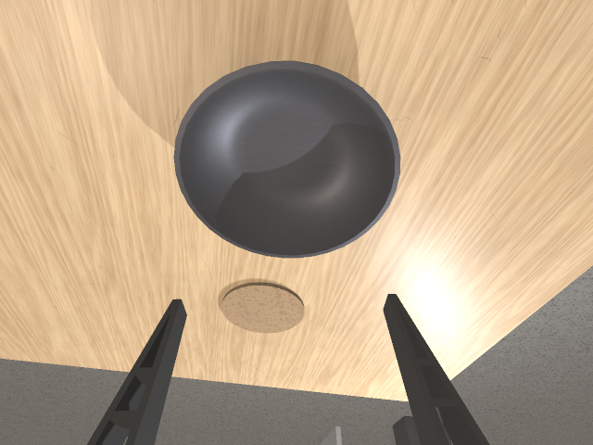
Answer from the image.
The picture puts the coaster @ (263,307) at a depth of 315 mm.
The picture puts the bowl @ (287,159) at a depth of 205 mm.
The picture puts the surface at (235,231) at a depth of 215 mm.
The picture puts the surface at (449,401) at a depth of 91 mm.
The picture puts the surface at (348,14) at a depth of 156 mm.
The picture puts the surface at (60,217) at a depth of 248 mm.
